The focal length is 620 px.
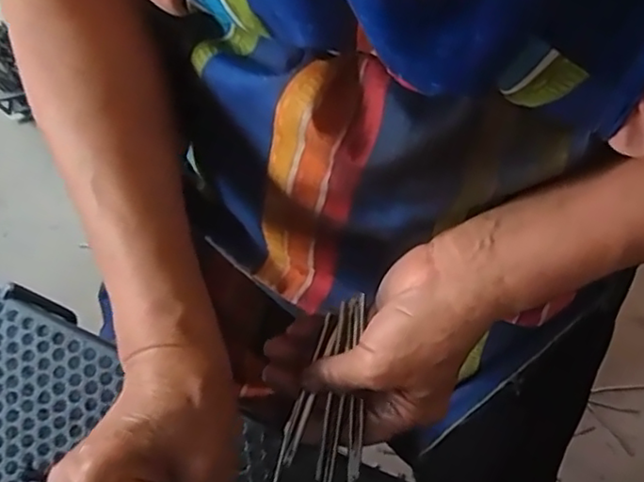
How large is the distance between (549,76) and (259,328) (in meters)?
0.32

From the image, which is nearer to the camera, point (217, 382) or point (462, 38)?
point (462, 38)

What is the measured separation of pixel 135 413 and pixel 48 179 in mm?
971

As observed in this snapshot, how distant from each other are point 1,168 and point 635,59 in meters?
1.17

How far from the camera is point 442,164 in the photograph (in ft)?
1.00

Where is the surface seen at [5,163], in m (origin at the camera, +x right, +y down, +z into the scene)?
(-0.540, -0.124, 1.185)

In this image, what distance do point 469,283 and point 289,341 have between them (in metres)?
0.12

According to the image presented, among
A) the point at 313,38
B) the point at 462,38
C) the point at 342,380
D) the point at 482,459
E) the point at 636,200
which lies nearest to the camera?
the point at 462,38

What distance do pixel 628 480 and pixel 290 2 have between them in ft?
2.94

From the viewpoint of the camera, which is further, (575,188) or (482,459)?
(482,459)

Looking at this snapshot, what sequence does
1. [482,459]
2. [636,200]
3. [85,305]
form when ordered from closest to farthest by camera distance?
1. [636,200]
2. [482,459]
3. [85,305]

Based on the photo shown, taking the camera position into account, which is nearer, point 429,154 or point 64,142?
point 429,154

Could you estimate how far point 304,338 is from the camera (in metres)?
0.36

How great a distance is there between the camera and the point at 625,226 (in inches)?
11.28

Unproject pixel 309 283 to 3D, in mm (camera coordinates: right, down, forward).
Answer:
(-7, 33, 455)

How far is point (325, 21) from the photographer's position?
251mm

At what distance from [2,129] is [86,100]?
3.292 ft

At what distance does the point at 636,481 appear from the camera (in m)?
0.85

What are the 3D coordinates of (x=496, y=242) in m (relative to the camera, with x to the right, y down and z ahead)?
(0.088, 0.001, 0.303)

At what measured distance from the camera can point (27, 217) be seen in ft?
3.75

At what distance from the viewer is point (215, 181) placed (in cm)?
42.3

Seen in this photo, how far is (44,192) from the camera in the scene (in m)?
1.15

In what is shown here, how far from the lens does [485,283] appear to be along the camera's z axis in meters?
0.29
